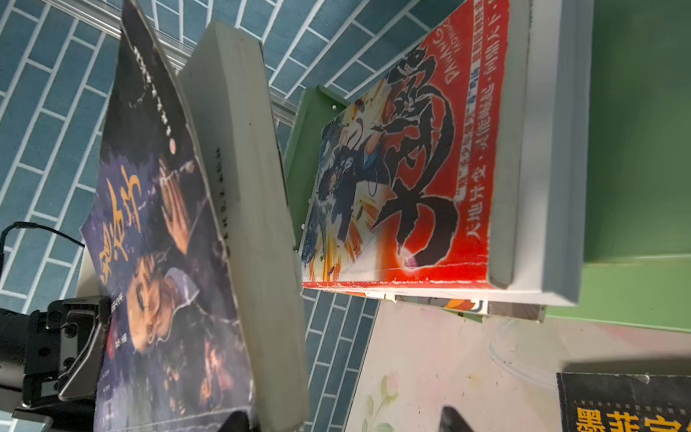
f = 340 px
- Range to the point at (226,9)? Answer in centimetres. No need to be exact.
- 50 cm
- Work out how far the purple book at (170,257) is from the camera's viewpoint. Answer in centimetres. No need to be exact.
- 13 cm
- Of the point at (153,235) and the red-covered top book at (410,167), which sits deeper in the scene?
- The red-covered top book at (410,167)
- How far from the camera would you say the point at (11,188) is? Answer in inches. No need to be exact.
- 21 in
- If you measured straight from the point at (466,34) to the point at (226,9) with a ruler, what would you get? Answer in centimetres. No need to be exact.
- 43 cm
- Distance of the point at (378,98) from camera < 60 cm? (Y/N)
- Y
